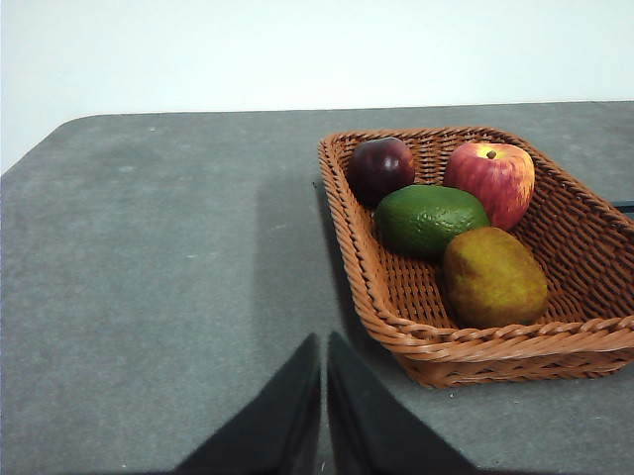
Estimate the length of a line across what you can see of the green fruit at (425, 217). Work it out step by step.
Actual size ≈ 7.0 cm
Opposite edges: (385, 244), (465, 192)
Size in the image = √((465 - 385)² + (244 - 192)²) = 95 px
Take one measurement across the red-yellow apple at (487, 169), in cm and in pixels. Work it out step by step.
Actual size ≈ 7.0 cm
Opposite edges: (460, 146), (528, 205)
Size in the image = √((528 - 460)² + (205 - 146)²) = 90 px
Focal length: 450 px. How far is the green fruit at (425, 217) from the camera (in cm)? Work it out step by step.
Depth = focal length · actual size / size in the image = 450 · 7.0 / 95 = 33.2 cm
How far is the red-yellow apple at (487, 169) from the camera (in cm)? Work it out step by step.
Depth = focal length · actual size / size in the image = 450 · 7.0 / 90 = 35.0 cm
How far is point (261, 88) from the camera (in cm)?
68.5
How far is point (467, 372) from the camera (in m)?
0.234
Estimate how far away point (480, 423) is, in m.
0.240
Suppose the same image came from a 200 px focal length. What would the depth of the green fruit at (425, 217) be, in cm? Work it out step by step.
Depth = focal length · actual size / size in the image = 200 · 7.0 / 95 = 14.7 cm
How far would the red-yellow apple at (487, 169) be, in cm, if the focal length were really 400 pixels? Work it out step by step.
Depth = focal length · actual size / size in the image = 400 · 7.0 / 90 = 31.1 cm
